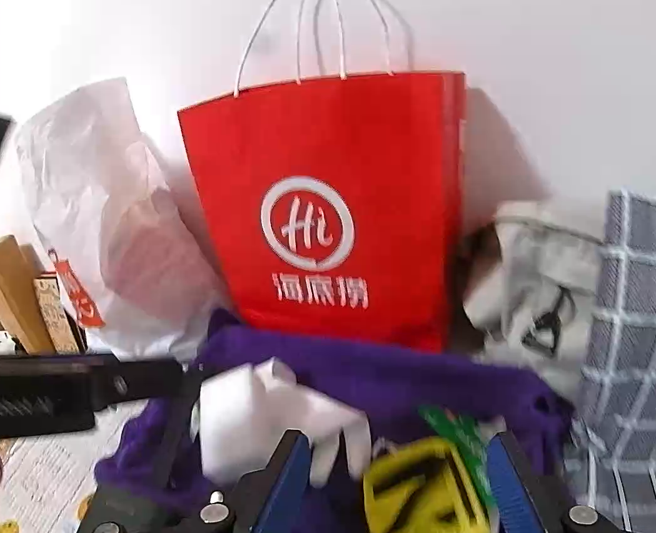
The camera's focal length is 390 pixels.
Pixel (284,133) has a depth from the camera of 0.29 m.
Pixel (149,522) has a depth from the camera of 0.20 m.
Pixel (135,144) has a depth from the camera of 0.34 m.
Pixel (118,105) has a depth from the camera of 0.32 m.
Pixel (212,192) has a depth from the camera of 0.35 m.
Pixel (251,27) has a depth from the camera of 0.36 m.
